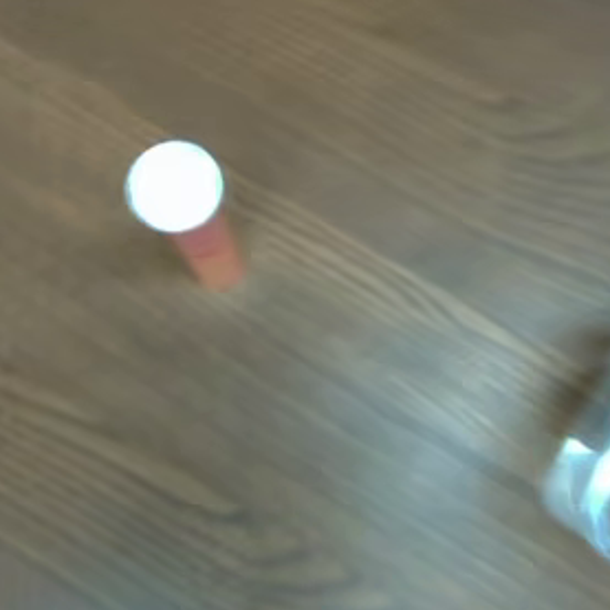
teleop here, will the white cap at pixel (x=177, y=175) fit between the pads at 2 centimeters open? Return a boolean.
False
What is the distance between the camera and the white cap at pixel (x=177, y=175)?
That's 27.1 centimeters.
